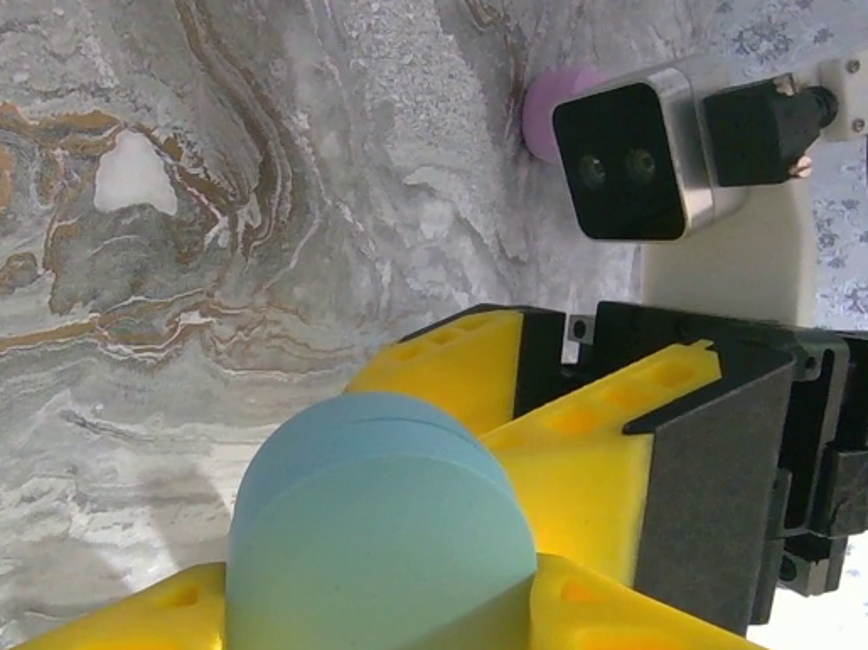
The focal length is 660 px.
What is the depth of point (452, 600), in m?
0.08
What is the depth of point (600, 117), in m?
0.17
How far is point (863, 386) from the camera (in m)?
0.14
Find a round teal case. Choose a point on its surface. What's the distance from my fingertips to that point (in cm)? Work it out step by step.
Where the fingertips would meet: pixel (369, 604), depth: about 9.3 cm
Round teal case: pixel (378, 576), depth: about 7.8 cm
Forward = object depth - fingertip depth = 7.8 - 9.3 = -1.5 cm
Right of the fingertips: about 0.1 cm
Down from the fingertips: about -0.9 cm
Straight-line distance = sqrt(forward^2 + right^2 + down^2) = sqrt((-1.5)^2 + 0.1^2 + (-0.9)^2) = 1.8 cm
